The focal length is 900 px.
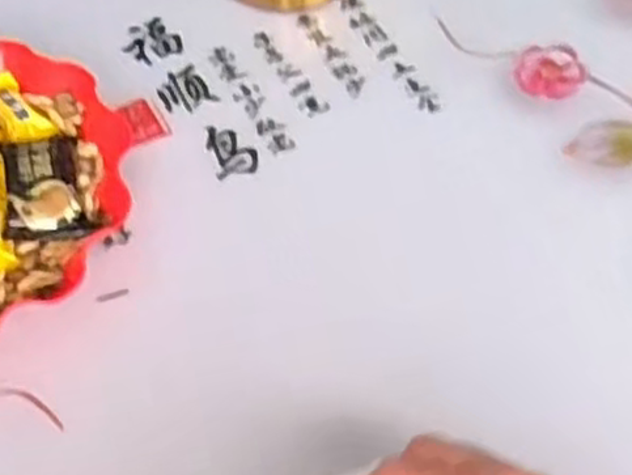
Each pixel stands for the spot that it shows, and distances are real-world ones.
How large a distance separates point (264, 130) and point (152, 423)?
21.9 centimetres

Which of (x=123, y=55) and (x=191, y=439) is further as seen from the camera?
(x=123, y=55)

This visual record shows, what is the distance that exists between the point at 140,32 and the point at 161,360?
0.266 m

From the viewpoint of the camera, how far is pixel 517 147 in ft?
2.083

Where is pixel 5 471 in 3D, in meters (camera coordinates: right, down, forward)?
(-0.188, 0.142, 0.528)

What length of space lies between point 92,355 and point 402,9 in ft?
1.163

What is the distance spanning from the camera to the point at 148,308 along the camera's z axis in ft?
1.898

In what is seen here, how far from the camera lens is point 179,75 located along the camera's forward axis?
26.36 inches

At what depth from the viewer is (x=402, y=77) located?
67.2 centimetres

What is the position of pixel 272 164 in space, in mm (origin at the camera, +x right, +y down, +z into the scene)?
(-31, -50, 628)

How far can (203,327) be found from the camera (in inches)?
23.23

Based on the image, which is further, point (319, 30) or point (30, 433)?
point (319, 30)

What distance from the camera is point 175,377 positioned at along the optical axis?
58.1 centimetres

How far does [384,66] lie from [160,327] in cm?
25.8

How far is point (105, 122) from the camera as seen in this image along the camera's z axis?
0.607 meters

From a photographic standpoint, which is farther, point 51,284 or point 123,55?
point 123,55

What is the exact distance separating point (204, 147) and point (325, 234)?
10.7 cm

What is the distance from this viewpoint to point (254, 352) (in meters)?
0.595

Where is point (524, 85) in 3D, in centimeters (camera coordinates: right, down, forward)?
(14.9, -10.8, 66.8)

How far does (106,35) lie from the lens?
693 millimetres

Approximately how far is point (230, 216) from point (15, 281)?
148 millimetres
